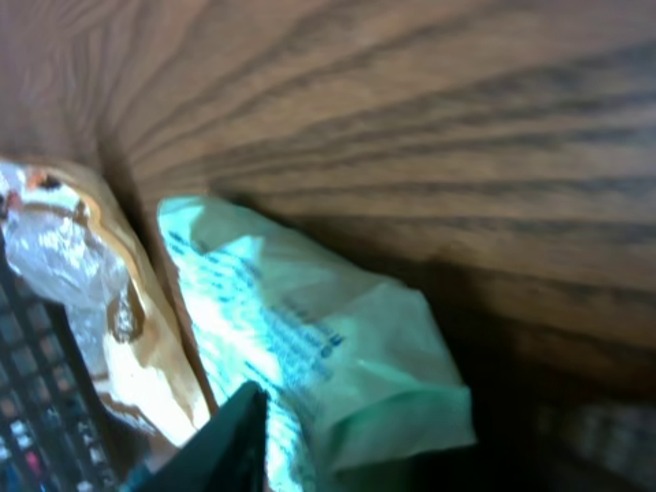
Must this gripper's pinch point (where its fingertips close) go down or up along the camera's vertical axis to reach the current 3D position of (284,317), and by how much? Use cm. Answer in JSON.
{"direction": "up", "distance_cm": 2.0}

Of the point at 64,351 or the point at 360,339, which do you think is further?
the point at 64,351

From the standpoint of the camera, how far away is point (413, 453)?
2.64 inches

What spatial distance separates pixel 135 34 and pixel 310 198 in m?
0.100

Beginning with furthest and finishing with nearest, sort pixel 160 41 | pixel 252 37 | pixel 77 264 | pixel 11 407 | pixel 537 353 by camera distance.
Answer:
pixel 11 407, pixel 77 264, pixel 160 41, pixel 252 37, pixel 537 353

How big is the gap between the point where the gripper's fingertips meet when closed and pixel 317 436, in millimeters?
23

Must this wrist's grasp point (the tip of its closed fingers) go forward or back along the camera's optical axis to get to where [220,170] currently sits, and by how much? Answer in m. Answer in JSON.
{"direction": "forward", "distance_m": 0.044}

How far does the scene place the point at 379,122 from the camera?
0.267ft

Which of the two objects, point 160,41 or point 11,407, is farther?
point 11,407

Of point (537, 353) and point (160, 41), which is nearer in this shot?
point (537, 353)

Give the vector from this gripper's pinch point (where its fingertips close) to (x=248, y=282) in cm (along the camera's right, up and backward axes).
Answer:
(-2.5, 2.6, -0.7)

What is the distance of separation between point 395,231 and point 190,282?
0.227 ft

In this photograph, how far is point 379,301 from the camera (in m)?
0.081

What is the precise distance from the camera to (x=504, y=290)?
0.071 meters

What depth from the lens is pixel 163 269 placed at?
0.728ft

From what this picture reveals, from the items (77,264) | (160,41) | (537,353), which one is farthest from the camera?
(77,264)

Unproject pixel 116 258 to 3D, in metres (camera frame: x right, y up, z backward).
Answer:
(-0.099, -0.006, -0.217)

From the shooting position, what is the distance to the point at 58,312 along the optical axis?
0.454 m

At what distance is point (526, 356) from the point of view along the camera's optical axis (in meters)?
0.072

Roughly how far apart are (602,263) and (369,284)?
41 mm

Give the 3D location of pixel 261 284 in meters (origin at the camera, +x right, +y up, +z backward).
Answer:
(-0.014, -0.008, -0.098)

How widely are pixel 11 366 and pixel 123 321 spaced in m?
0.292

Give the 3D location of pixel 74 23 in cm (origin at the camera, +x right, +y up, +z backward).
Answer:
(-11.3, 10.0, -20.5)

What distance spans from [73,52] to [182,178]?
11.5 cm

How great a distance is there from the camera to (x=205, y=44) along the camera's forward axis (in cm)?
12.1

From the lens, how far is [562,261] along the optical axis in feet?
0.203
